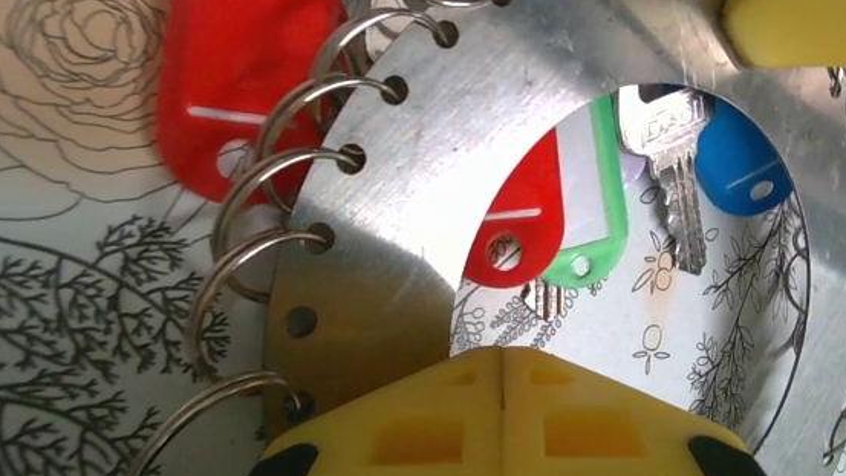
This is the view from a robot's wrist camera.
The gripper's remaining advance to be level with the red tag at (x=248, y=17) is 11 millimetres.
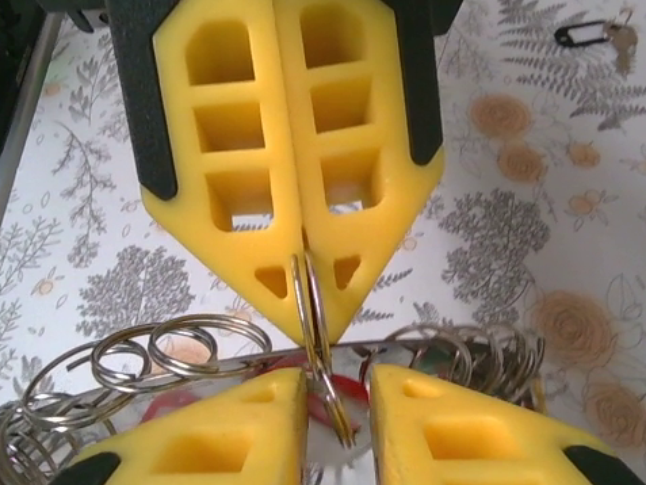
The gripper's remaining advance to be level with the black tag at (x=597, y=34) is 333 millimetres.
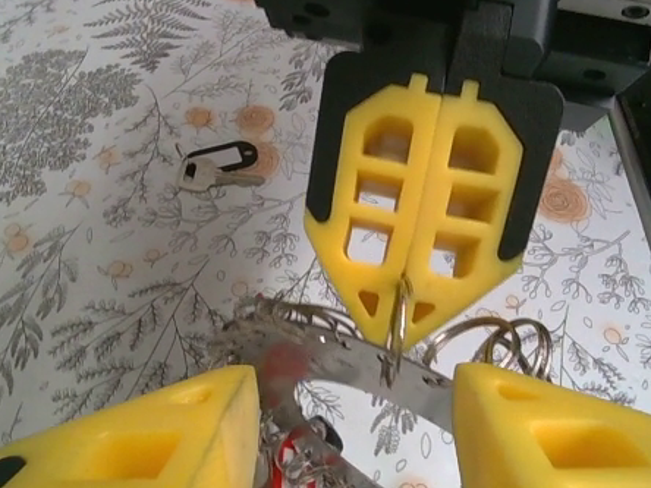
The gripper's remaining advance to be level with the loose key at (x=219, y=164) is 267 millimetres.
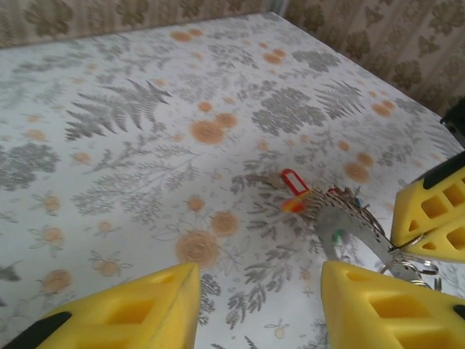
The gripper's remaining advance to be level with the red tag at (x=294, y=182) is 275 millimetres.
